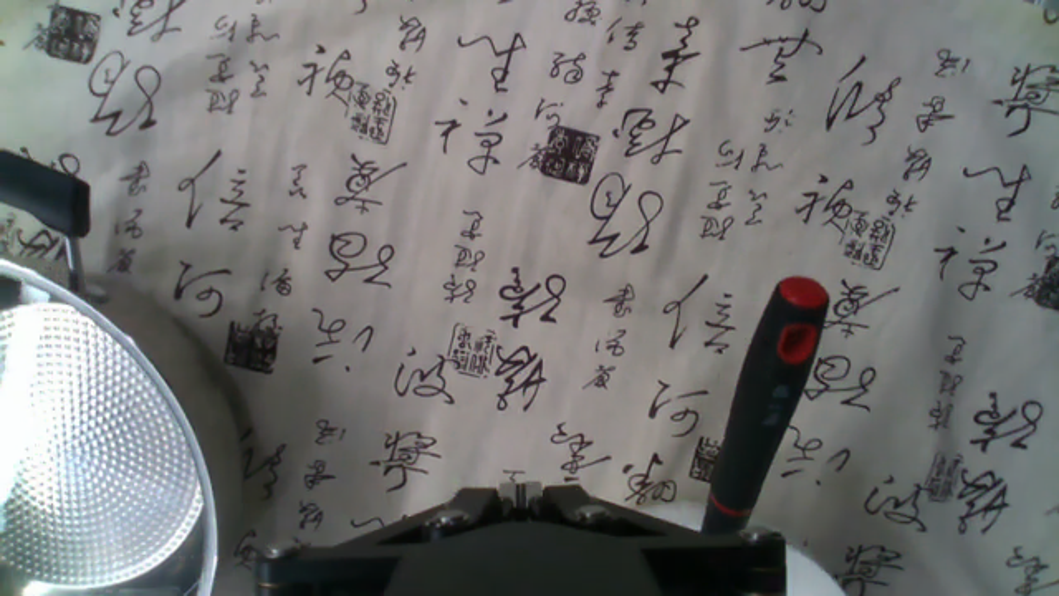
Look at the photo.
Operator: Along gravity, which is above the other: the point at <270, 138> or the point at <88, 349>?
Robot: point at <88, 349>
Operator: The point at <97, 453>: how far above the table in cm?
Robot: 1.7
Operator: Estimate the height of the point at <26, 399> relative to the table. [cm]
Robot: 1.6
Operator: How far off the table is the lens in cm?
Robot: 40.8
